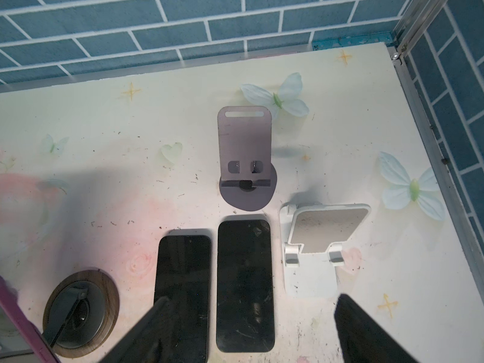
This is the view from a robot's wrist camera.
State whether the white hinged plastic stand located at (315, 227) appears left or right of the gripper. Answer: right
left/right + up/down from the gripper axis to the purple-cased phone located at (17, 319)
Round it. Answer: left 20cm / down 8cm
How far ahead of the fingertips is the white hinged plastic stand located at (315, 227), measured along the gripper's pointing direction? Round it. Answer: 10cm
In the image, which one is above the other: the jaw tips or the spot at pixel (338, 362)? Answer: the jaw tips
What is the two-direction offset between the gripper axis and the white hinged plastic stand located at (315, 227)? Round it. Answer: right 6cm / down 3cm
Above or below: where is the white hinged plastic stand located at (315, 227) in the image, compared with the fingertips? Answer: above
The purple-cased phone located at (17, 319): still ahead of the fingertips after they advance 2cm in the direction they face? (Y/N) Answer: Y
